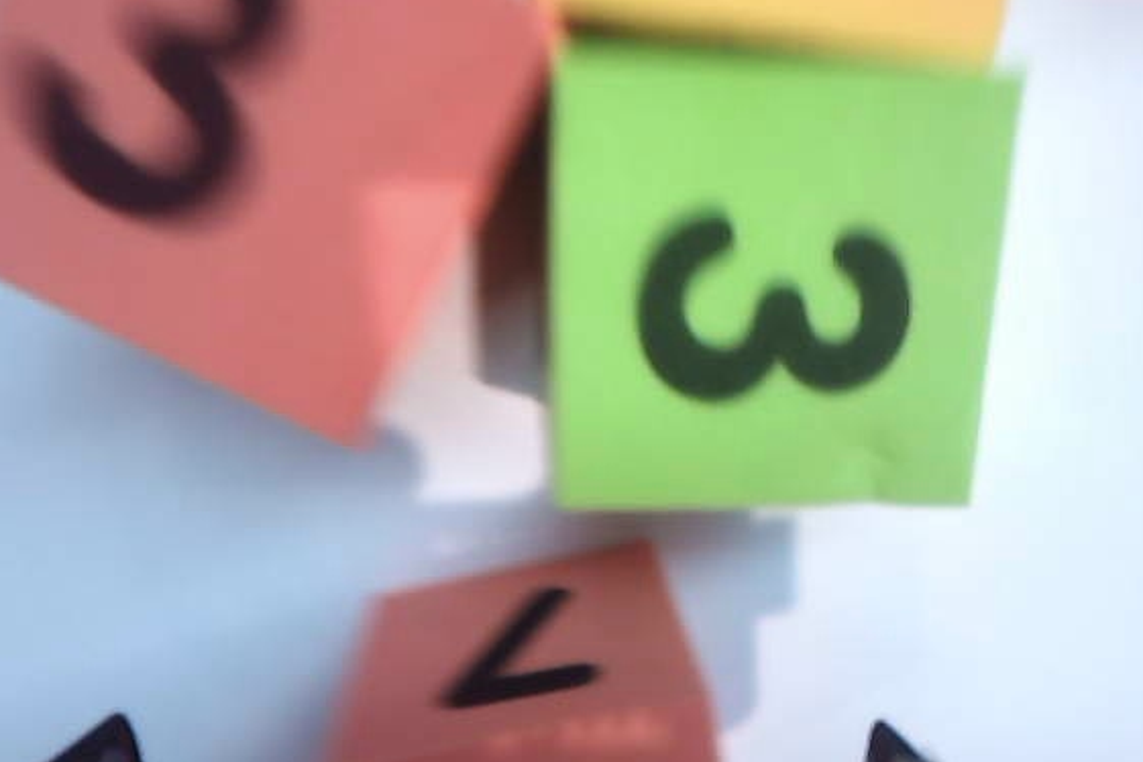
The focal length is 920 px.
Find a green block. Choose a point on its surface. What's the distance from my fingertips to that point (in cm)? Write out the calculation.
Where the fingertips would meet: at (497, 754), depth ~ 9.5 cm
Green block: at (777, 227), depth ~ 10.2 cm
Ahead = object depth - fingertip depth = 10.2 - 9.5 = 0.7 cm
Right of the fingertips ~ 3.0 cm
Down from the fingertips ~ -5.5 cm
Total distance = sqrt(ahead**2 + right**2 + down**2) = sqrt(0.7**2 + 3.0**2 + (-5.5)**2) = 6.3 cm
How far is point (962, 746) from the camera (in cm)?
18.0
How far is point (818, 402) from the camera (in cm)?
10.8
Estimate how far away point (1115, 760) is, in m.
0.18
